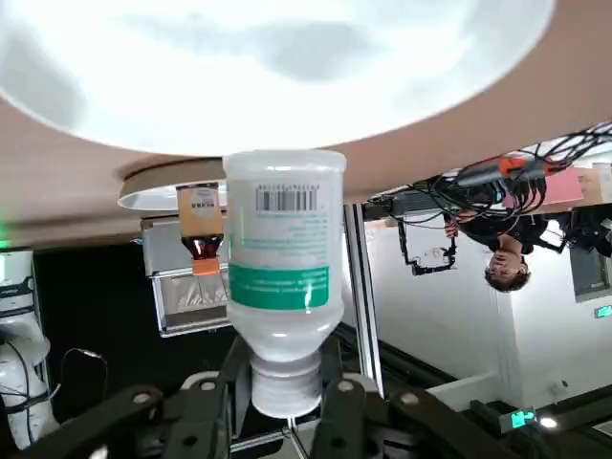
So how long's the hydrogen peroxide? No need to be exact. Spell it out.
four inches
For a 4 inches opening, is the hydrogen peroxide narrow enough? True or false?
true
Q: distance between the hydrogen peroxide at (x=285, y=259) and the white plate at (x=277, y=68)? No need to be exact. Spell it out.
three inches
